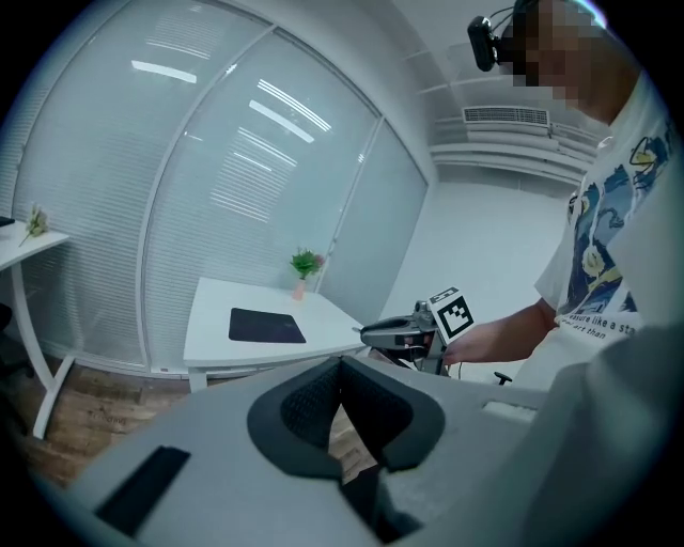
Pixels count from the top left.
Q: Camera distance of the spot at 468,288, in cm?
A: 158.3cm
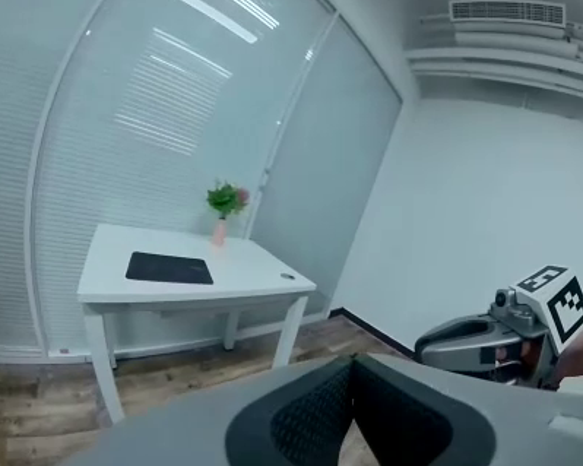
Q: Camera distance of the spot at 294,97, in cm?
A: 129.3cm
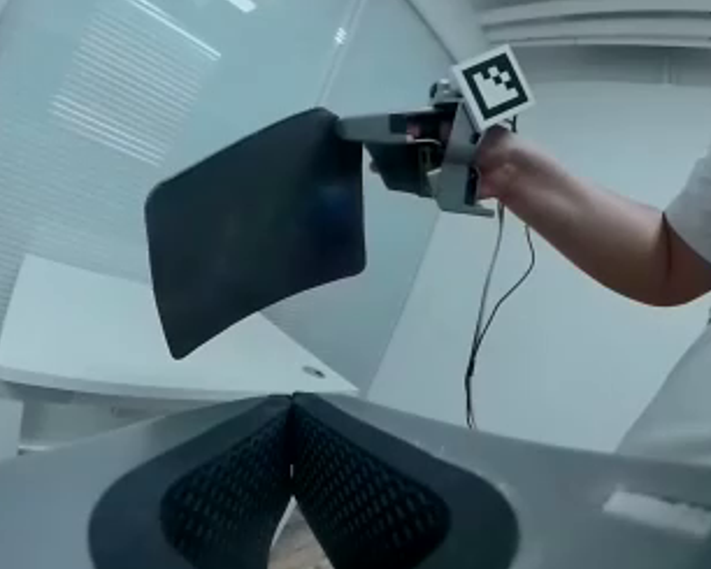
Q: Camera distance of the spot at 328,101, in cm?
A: 134.7cm
